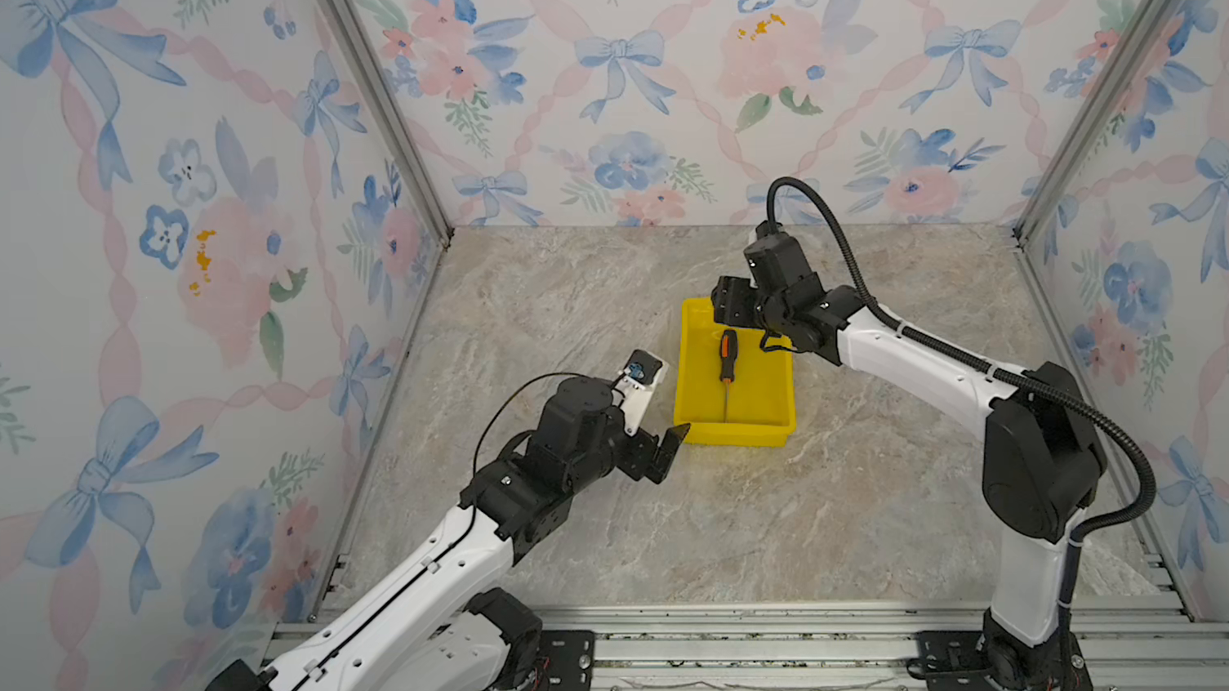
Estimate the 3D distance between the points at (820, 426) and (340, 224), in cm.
80.5
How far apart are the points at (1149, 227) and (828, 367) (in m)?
0.53
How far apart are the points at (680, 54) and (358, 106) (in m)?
0.52
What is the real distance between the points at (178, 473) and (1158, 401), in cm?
125.9
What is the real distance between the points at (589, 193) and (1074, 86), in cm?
87.1
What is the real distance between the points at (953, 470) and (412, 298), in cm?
100.0
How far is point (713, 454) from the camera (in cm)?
93.3
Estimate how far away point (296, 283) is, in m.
0.81
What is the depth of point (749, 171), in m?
1.16
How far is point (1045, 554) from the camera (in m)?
0.55
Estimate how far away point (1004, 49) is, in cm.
96.4
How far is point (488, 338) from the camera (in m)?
1.07
